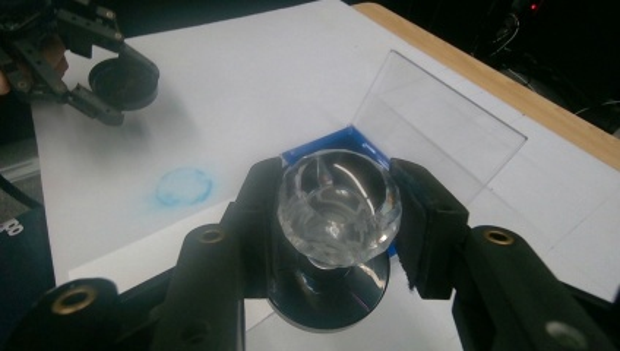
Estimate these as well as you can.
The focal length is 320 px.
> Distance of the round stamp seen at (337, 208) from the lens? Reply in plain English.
8.7 centimeters from the camera.
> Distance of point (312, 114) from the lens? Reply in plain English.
36.4 centimeters from the camera.
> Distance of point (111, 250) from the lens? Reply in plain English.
24.1 centimeters from the camera.
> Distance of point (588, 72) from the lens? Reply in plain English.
147.5 centimeters from the camera.
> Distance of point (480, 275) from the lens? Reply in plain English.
6.3 centimeters from the camera.
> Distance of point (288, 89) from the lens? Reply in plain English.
39.2 centimeters from the camera.
